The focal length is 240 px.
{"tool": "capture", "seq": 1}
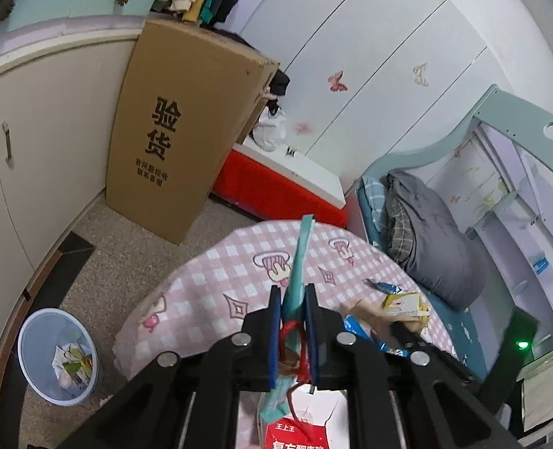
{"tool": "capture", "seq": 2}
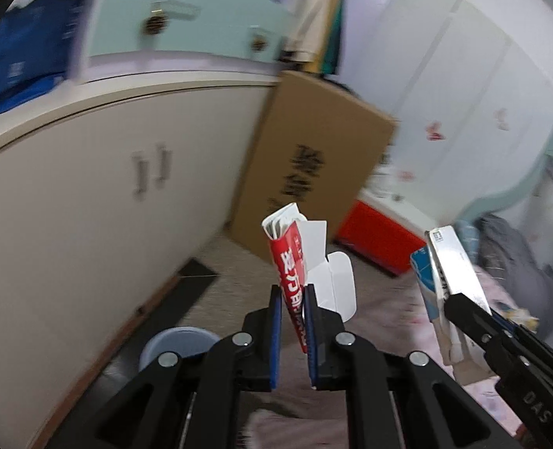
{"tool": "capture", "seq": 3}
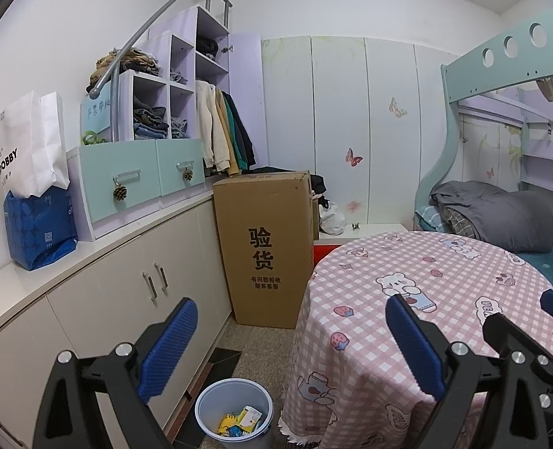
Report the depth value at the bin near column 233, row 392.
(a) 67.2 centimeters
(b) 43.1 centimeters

a

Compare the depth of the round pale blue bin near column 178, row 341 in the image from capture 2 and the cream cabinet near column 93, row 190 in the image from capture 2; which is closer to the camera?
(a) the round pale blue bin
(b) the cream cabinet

b

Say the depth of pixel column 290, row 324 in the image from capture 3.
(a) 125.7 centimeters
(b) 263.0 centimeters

a

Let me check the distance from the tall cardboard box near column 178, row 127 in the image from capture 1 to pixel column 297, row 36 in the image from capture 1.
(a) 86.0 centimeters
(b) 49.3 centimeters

a

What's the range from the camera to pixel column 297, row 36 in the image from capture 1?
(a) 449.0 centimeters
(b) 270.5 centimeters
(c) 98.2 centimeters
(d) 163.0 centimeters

c

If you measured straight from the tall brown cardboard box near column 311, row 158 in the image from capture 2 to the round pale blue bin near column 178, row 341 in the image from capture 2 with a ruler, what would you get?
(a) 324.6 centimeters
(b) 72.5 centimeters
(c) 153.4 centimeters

b

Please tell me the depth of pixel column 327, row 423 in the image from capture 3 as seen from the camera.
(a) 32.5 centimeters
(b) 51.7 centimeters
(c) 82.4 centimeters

a

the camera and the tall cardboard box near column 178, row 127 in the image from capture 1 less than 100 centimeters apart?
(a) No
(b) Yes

b

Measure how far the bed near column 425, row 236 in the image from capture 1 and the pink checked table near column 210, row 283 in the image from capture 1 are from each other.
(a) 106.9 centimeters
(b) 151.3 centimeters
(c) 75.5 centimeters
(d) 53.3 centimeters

a

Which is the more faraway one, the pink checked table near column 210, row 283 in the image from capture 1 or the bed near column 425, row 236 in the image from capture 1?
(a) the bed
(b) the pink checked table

a

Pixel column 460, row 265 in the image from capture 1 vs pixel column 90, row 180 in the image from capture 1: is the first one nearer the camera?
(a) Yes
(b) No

b

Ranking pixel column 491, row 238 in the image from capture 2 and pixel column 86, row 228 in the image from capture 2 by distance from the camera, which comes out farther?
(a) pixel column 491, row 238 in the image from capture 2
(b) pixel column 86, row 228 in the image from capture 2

a

